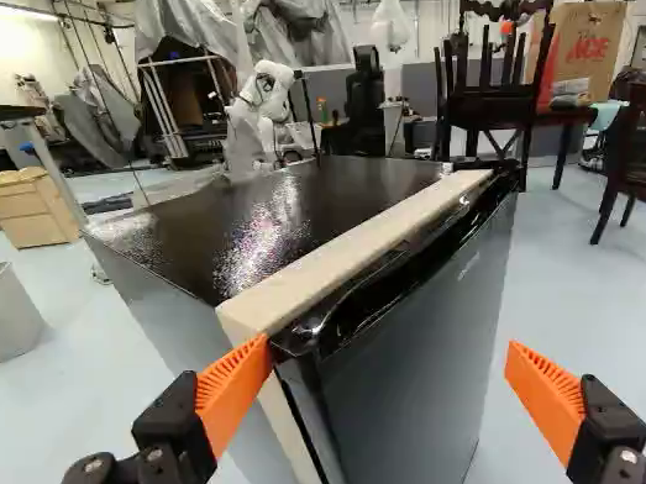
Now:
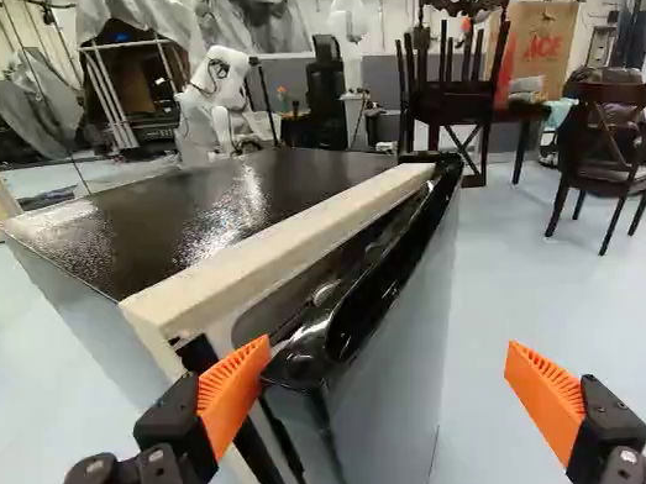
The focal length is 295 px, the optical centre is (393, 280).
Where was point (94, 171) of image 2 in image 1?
[149, 178]
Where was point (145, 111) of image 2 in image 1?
[195, 123]
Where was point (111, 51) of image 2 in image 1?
[166, 67]
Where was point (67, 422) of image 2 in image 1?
[123, 412]
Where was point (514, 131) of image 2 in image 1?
[555, 135]
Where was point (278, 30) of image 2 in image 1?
[319, 43]
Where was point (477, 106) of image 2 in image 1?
[518, 111]
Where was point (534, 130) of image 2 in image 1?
[576, 133]
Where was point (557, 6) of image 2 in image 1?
[603, 7]
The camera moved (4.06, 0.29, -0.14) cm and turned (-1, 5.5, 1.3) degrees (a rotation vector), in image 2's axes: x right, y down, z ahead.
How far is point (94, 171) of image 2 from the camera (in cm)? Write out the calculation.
In image 1: (149, 178)
Lens distortion: too large to triangulate
Estimated depth ≈ 417.8 cm
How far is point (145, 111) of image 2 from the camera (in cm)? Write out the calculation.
In image 1: (195, 123)
Lens distortion: too large to triangulate
Estimated depth ≈ 443.1 cm
